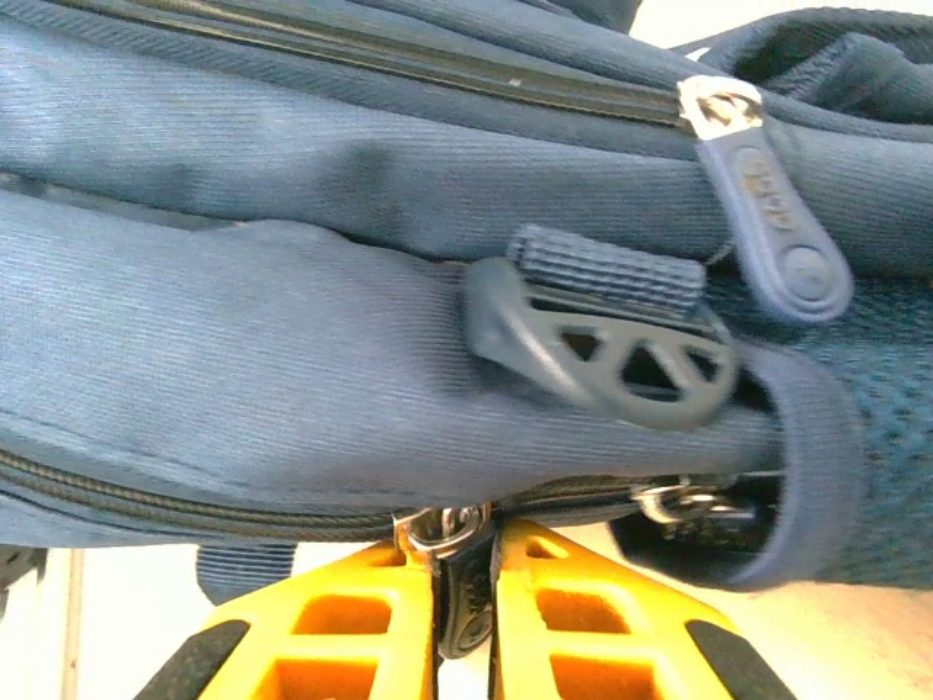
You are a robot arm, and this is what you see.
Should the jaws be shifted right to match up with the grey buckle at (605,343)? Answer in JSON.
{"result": true}
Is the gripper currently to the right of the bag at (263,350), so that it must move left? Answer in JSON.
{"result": true}
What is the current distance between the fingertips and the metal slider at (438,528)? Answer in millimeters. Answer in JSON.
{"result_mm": 11}
